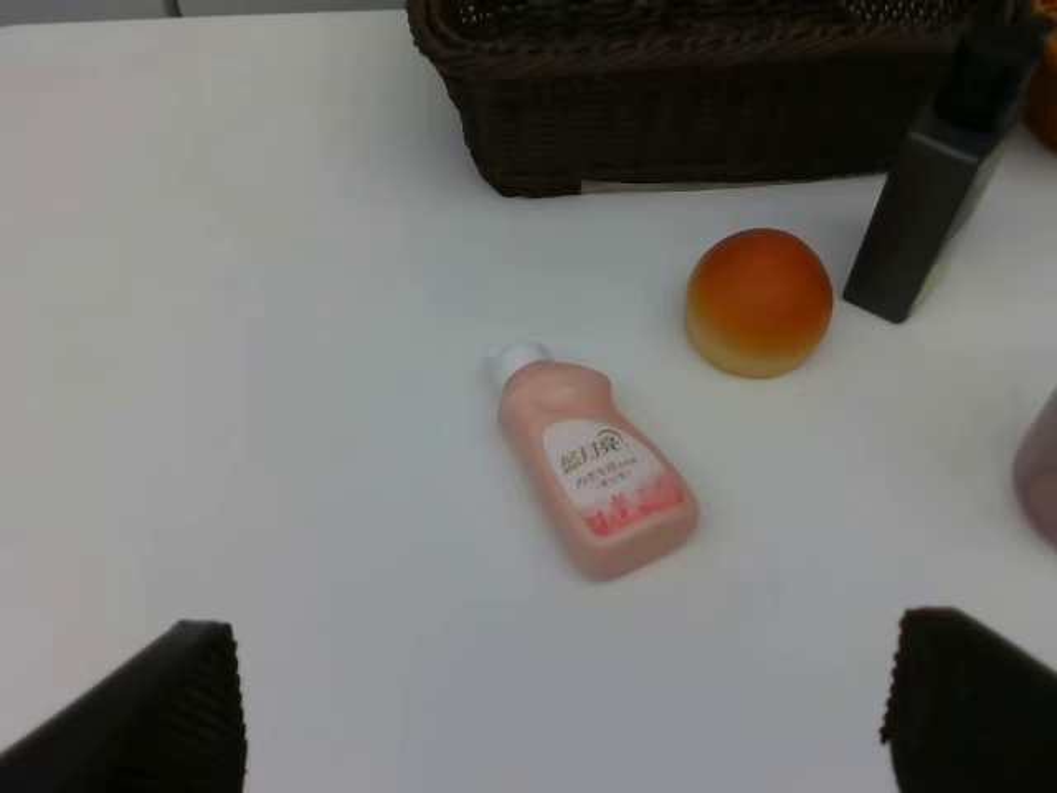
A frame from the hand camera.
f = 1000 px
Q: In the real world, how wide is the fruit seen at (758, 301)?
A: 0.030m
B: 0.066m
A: B
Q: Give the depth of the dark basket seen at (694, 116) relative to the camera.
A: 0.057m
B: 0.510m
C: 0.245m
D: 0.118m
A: B
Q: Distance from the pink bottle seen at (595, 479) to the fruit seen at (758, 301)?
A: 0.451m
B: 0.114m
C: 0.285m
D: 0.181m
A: B
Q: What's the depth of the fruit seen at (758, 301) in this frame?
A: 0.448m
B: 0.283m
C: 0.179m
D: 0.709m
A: A
